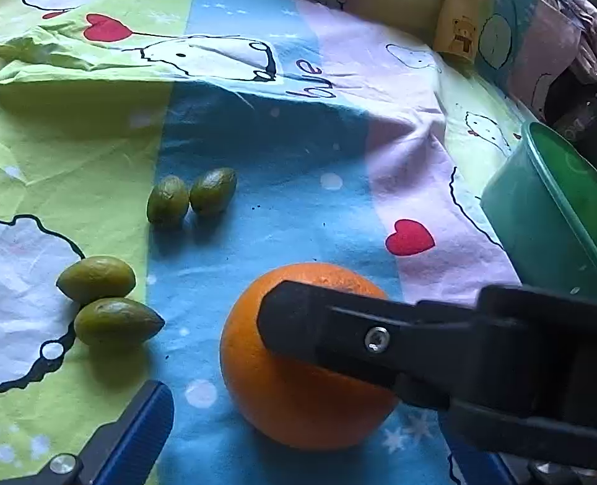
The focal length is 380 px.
Find the depth of the small yellow jar at (459, 25). Tell me briefly.
Roughly 46.2cm.
Which lies at a shorter distance from the camera: the point at (87, 289) or the orange at (304, 375)? Tell me briefly.
It looks like the orange at (304, 375) is nearer.
What is the depth value of the point at (254, 165)? Tell me briefly.
19.7cm from the camera.
Is the point at (179, 288) nearer to the camera than the point at (293, 347), or the other way round? Tell me briefly.
The point at (293, 347) sits closer.
Distance of the point at (344, 406) from the lens? Tell me briefly.
Somewhere near 9.6cm.
